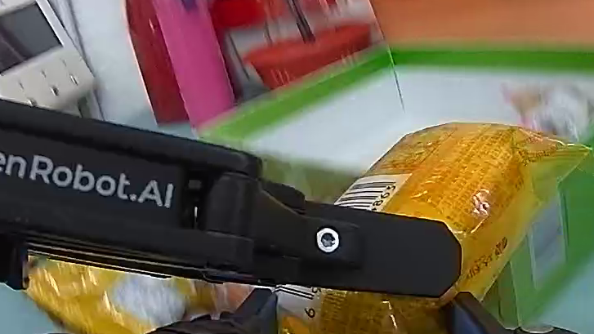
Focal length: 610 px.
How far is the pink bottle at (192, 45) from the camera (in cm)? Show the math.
True size ≈ 6.3 cm
Edges: (167, 52), (217, 39)
Apparent size = √((217 - 167)² + (52 - 39)²) = 52 px
Distance = focal length × true size / apparent size = 610 × 6.3 / 52 = 73.9 cm
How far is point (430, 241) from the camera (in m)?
0.105
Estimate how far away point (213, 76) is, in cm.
72.2
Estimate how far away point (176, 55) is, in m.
0.707
